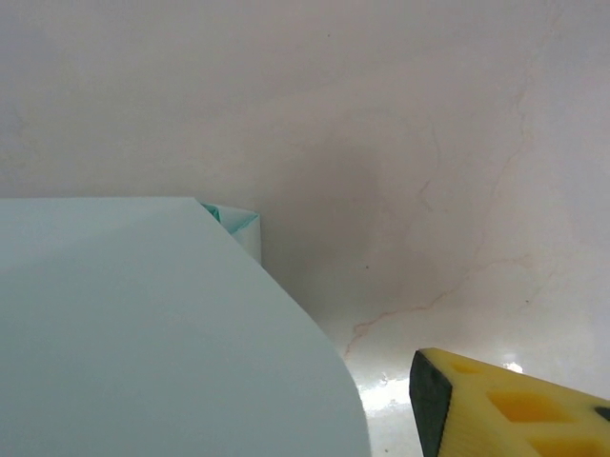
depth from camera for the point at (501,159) ~10.0 centimetres
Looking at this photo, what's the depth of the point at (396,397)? ~11.1 centimetres
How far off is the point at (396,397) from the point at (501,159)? ~7.4 centimetres
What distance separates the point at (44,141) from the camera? ~10.5 centimetres
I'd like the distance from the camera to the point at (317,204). ~10.4 centimetres
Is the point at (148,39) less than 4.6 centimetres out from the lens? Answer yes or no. no
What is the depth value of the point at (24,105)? ~10.4 centimetres
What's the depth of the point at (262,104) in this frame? ~10.1 centimetres
